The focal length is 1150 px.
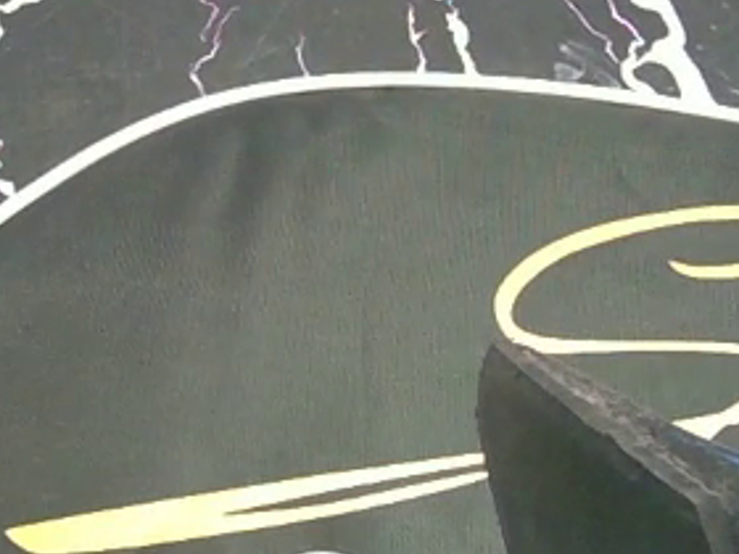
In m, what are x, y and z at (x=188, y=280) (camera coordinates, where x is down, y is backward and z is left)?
(0.001, -0.205, 0.033)

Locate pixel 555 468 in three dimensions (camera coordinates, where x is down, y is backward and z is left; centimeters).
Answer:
(2.0, -13.0, -1.9)

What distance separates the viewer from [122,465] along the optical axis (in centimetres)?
18.5

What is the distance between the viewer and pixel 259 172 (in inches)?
8.69

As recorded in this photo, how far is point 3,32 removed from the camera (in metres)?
0.252

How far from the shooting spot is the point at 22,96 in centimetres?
24.6

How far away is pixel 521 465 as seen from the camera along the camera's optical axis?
14.1cm

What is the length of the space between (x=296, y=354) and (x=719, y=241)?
0.087 m

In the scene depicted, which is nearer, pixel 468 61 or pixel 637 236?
pixel 637 236

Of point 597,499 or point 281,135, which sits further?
point 281,135

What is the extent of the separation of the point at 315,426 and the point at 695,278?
80 mm

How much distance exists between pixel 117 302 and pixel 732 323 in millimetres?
113

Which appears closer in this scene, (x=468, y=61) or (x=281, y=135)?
(x=281, y=135)

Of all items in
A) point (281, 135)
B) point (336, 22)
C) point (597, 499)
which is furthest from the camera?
point (336, 22)

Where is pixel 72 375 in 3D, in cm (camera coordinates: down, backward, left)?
(1.7, -19.2, 5.1)

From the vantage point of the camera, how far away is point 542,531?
0.440 feet

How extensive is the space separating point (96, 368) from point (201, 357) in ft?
0.060

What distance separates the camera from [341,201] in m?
0.221

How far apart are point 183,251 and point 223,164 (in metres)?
0.022

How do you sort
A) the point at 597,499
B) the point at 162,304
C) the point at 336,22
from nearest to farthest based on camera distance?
the point at 597,499 → the point at 162,304 → the point at 336,22

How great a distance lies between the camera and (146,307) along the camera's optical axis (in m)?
0.201

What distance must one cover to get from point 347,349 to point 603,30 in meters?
0.127

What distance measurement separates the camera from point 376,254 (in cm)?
21.6
